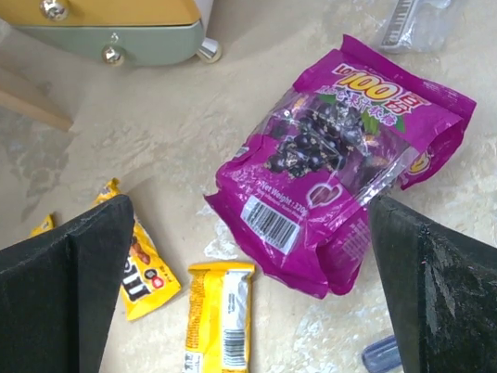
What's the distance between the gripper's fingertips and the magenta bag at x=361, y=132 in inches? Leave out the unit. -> 6.0
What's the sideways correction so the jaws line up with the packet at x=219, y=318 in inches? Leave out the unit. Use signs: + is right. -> -1.1
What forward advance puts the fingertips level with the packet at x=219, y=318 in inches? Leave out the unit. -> 1.0
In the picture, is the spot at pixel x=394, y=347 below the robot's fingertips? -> yes
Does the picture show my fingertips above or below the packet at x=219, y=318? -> above
